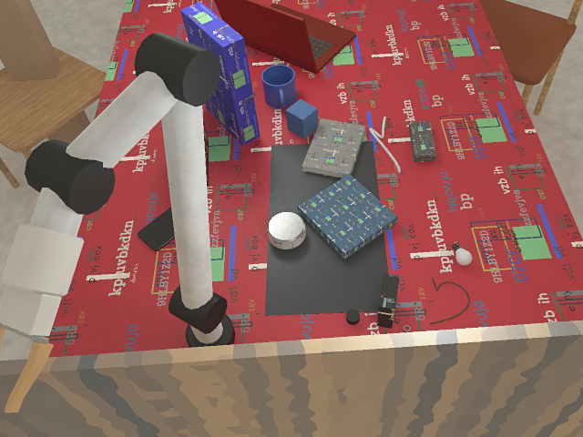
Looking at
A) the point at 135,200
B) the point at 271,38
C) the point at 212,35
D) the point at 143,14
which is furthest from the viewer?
the point at 143,14

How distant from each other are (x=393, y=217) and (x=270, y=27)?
2.187ft

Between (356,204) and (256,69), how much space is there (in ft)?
1.959

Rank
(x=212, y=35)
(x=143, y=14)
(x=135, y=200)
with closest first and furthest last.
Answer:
1. (x=212, y=35)
2. (x=135, y=200)
3. (x=143, y=14)

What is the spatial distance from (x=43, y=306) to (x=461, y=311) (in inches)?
30.45

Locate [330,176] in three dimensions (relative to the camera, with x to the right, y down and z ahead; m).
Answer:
(0.095, -0.104, 1.332)

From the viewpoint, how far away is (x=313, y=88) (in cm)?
153.4

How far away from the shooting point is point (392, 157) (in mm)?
1347

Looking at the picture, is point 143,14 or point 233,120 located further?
point 143,14

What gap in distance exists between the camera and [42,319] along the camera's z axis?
64.6cm

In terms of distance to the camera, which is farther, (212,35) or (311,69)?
(311,69)

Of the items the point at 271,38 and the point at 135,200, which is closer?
the point at 135,200

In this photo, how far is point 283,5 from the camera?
5.889 feet

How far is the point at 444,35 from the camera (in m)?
1.642

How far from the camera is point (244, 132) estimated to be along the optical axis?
4.551 feet

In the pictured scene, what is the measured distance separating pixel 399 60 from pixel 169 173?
1.028 metres

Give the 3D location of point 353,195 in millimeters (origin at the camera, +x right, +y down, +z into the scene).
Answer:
(145, -54, 1259)

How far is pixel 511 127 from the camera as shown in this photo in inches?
54.75

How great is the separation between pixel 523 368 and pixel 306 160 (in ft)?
2.403

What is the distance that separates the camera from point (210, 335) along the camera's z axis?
3.378ft

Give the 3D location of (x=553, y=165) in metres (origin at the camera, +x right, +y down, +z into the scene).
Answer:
(1.084, -0.221, 2.216)

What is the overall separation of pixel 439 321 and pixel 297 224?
366mm

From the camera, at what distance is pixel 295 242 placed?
119.4cm
